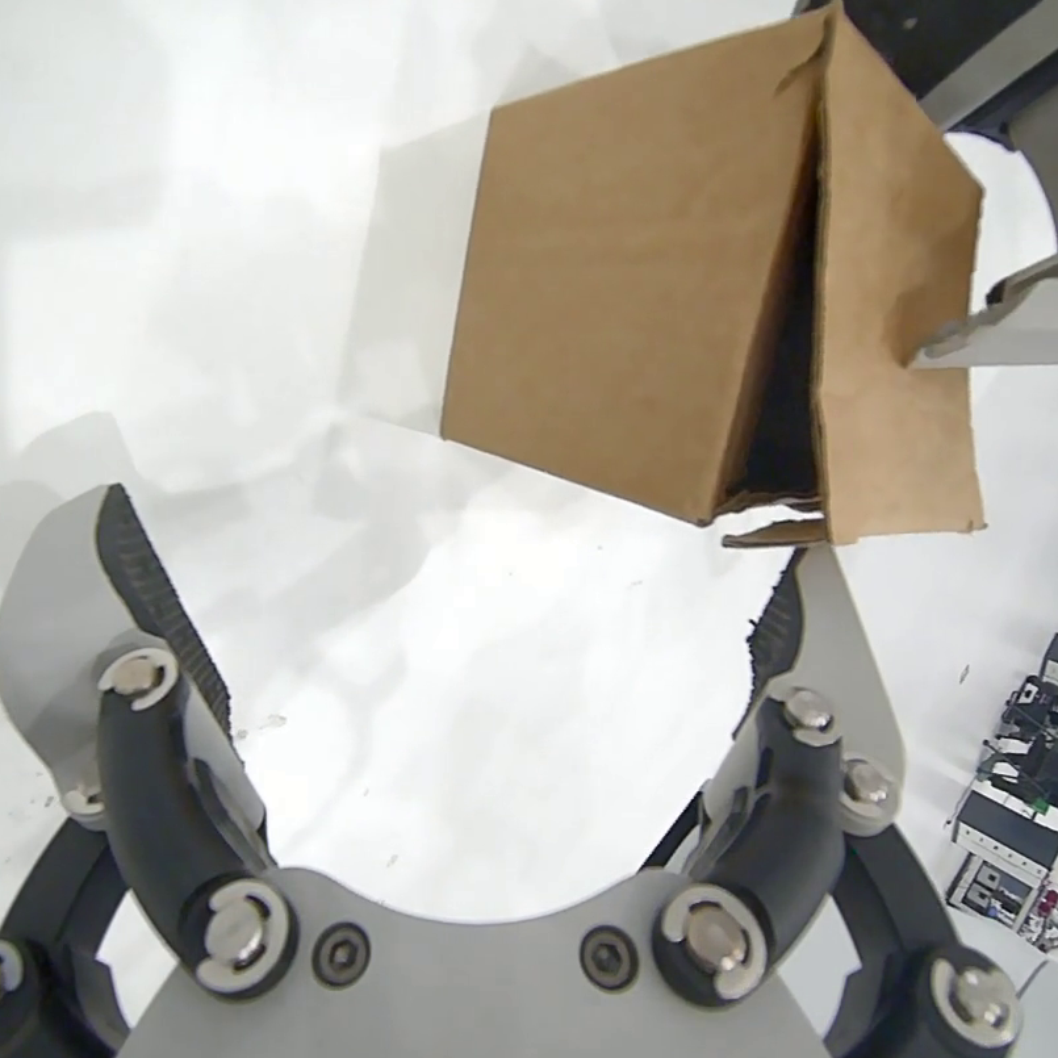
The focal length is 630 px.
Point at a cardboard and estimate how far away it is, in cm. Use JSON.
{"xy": [714, 249], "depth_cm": 10.3}
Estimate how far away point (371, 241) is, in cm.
13.8
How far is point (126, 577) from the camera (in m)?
0.095
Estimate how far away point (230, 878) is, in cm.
6.6
